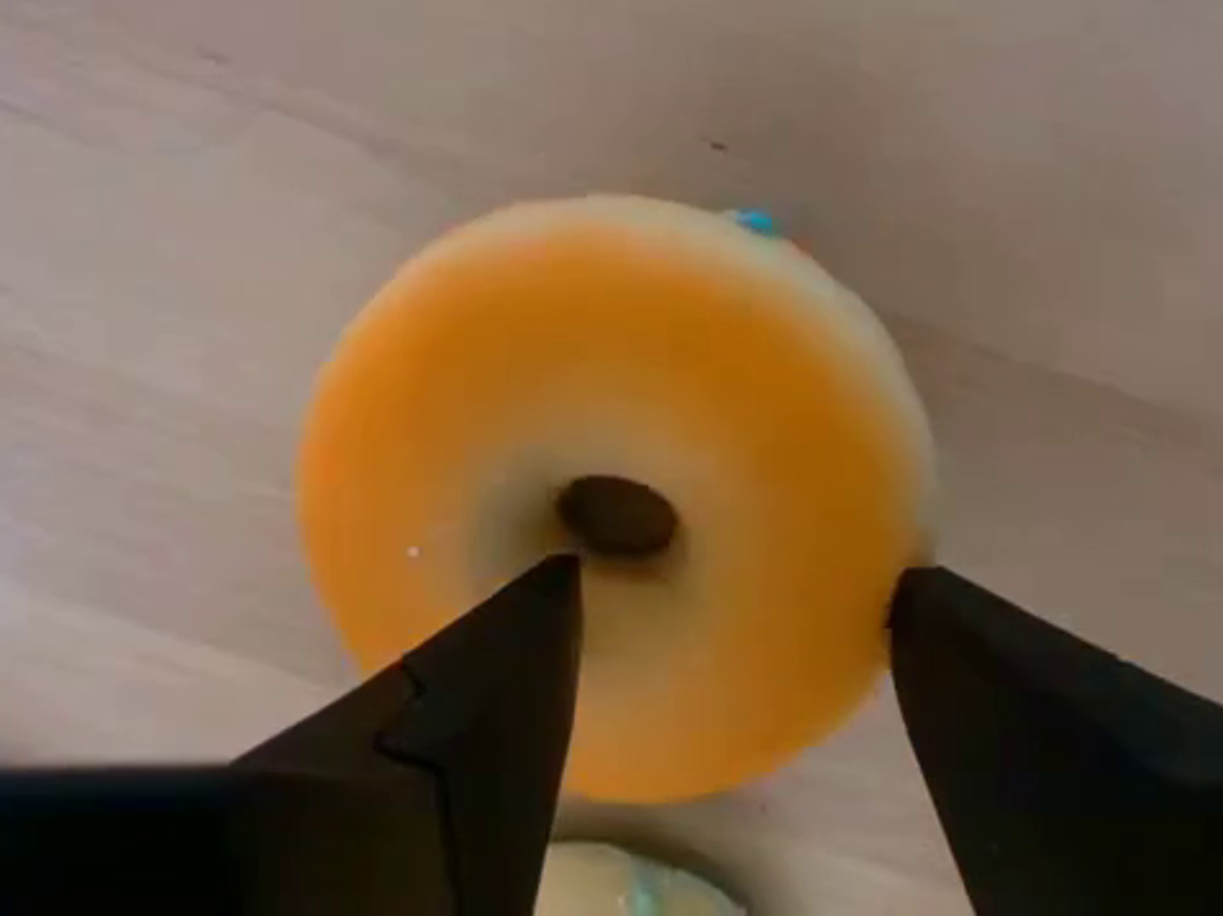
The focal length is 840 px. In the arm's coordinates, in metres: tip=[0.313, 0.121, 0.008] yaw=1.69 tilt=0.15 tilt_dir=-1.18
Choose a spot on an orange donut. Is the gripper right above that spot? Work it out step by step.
Orange donut: at (621, 481)
Spot straight below the gripper: (745, 589)
Gap right in the image ≈ -0.016 m
Gap up in the image ≈ 0.015 m
Image right, in the arm's axes = (cos(yaw), sin(yaw)) = (cos(1.69), sin(1.69)) = (-0.119, 0.993)
Image up, in the arm's axes = (-sin(yaw), cos(yaw)) = (-0.993, -0.119)
Move = gap right · image right + gap up · image up = -0.016 · (-0.119, 0.993) + 0.015 · (-0.993, -0.119) = (-0.013, -0.018) m
Goal = tip + move = (0.313, 0.121) + (-0.013, -0.018) = (0.300, 0.103) m
Length of the move = √((-0.013)² + (-0.018)²) = 0.022 m
Lined up (within 0.02 m)? 0.022 ≥ 0.02, so no
